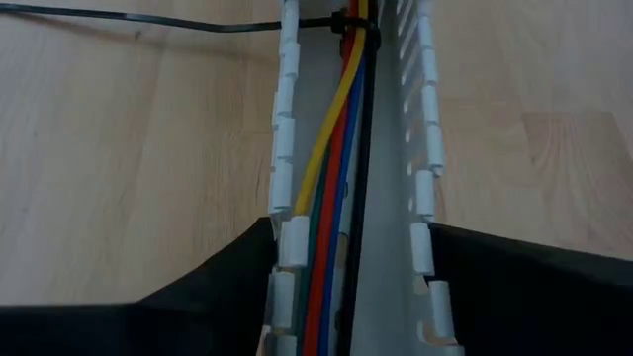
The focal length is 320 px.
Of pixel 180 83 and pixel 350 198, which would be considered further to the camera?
pixel 180 83

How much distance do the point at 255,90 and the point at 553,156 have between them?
131mm

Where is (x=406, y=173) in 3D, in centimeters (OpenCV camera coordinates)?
(3.3, -0.3, 12.0)

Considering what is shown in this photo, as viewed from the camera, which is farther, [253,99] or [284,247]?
[253,99]

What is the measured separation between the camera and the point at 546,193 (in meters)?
0.127

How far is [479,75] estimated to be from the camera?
0.481ft

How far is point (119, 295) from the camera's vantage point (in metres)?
0.114

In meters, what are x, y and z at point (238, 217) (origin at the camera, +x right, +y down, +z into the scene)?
(-0.031, 0.014, 0.124)

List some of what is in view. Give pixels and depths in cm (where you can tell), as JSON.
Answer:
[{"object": "channel", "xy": [287, 148]}, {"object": "ziptie", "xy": [148, 20], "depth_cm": 15.1}]

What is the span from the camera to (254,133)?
13.6 cm

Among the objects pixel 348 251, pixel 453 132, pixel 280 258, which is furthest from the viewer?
pixel 453 132

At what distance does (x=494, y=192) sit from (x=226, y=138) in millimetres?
111

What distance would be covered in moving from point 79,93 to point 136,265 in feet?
0.283

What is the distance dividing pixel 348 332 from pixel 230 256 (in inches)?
2.20

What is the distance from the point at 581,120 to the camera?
0.139 metres

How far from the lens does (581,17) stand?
0.159 meters

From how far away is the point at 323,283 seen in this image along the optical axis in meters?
0.103

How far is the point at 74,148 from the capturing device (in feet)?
0.439
